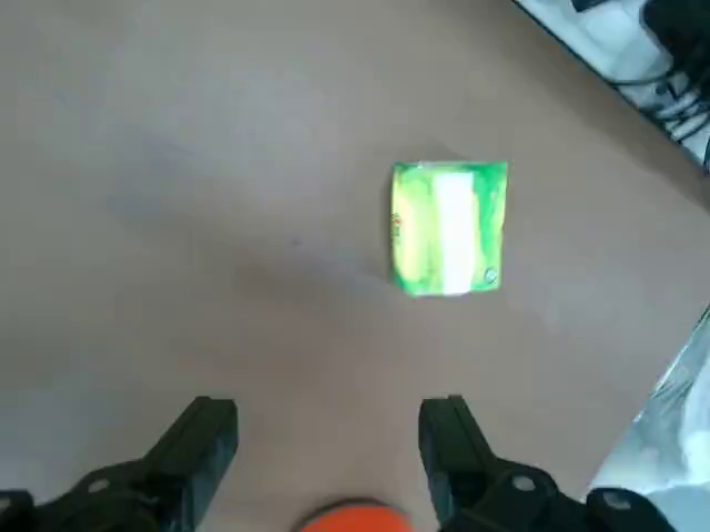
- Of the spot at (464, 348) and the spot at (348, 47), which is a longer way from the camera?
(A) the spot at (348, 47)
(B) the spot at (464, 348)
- B
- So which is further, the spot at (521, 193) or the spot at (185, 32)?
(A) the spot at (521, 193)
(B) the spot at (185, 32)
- A
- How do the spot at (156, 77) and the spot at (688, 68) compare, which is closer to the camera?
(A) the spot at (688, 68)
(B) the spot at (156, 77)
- B
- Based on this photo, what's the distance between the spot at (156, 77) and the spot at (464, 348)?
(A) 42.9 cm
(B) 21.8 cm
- A
